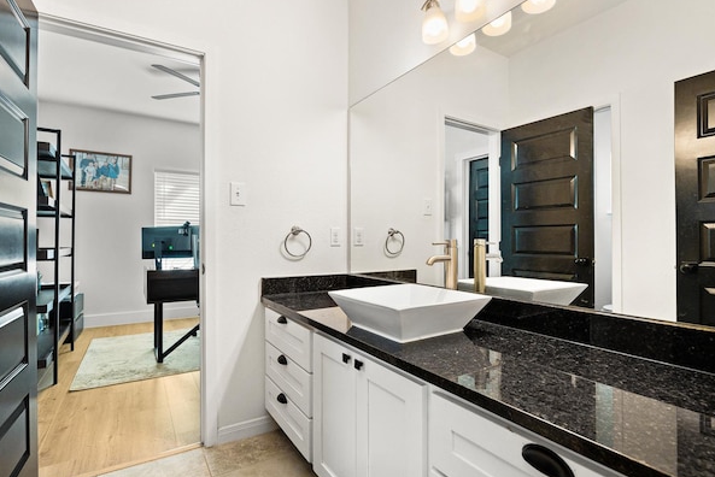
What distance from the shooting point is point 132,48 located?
1754mm

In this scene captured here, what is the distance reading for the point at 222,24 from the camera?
74.2 inches

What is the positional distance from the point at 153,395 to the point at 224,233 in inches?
57.2

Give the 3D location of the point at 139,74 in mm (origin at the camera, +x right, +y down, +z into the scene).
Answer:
(-2062, -1550, 3419)

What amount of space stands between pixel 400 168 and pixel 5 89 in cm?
166

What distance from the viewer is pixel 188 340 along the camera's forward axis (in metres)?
3.82

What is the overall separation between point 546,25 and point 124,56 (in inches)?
129

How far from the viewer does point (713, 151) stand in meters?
0.87

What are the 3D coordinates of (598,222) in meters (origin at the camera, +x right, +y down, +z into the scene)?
(0.72, -0.05, 1.12)

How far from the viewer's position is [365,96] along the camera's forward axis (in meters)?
2.16

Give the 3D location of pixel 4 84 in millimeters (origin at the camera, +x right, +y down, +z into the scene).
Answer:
(-1211, -526, 1228)

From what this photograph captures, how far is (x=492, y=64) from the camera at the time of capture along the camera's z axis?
147 centimetres

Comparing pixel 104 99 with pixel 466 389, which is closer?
pixel 466 389

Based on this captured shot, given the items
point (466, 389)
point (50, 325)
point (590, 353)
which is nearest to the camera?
point (466, 389)

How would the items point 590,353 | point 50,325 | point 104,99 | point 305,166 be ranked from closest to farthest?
point 590,353, point 305,166, point 50,325, point 104,99

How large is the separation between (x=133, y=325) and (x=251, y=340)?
10.6 ft

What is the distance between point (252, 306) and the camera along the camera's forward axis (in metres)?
1.96

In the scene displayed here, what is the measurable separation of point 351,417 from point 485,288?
2.35 feet

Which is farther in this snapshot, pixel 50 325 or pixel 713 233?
pixel 50 325

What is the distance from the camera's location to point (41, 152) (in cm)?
255

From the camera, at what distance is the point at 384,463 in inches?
41.2

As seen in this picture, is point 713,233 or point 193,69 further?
point 193,69

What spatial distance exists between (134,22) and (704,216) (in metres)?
2.21
